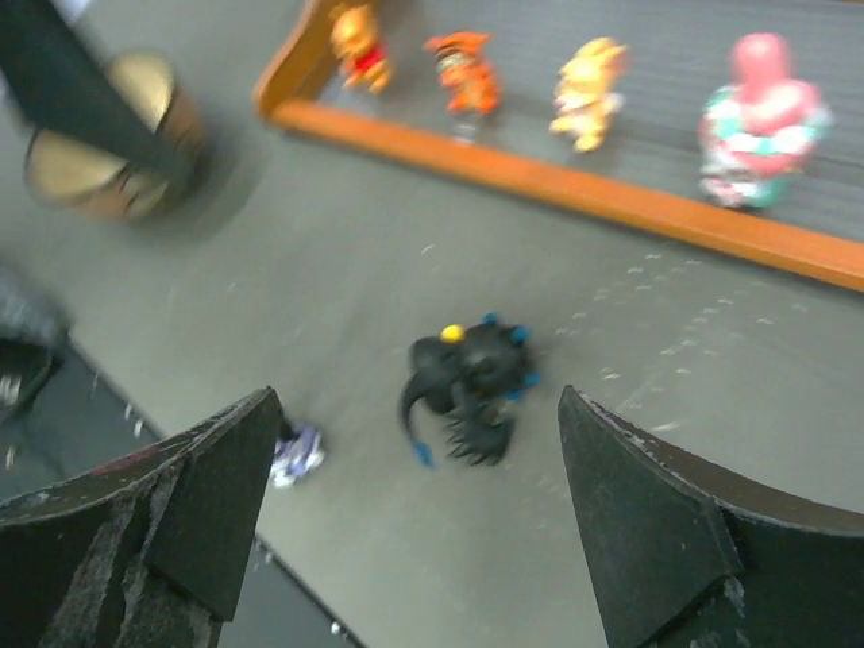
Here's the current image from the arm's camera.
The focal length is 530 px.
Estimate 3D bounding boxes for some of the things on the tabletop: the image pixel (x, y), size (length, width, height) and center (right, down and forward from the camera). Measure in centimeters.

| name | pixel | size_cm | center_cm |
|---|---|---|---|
| black toy figure | [473, 377] | [6.8, 6.2, 3.6] | [2.1, 3.4, 26.5] |

